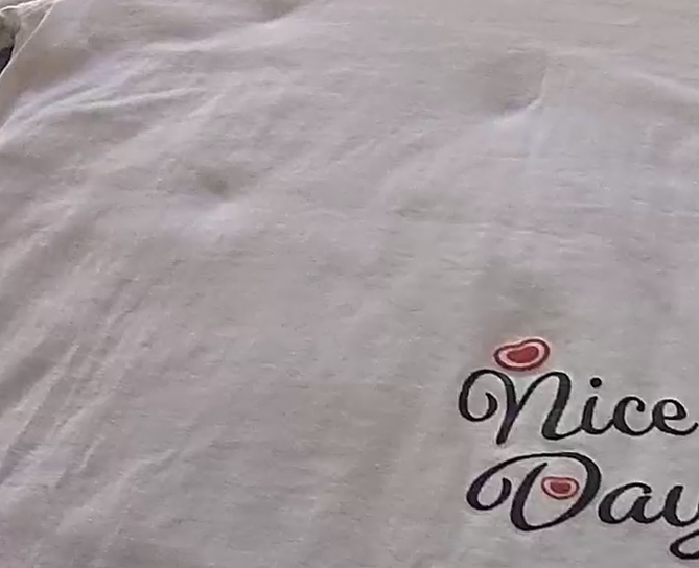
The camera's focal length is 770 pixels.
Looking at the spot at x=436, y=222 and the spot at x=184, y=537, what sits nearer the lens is the spot at x=184, y=537.
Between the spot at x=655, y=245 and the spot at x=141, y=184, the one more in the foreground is the spot at x=655, y=245.
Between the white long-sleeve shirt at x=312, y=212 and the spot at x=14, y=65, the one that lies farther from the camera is the spot at x=14, y=65.
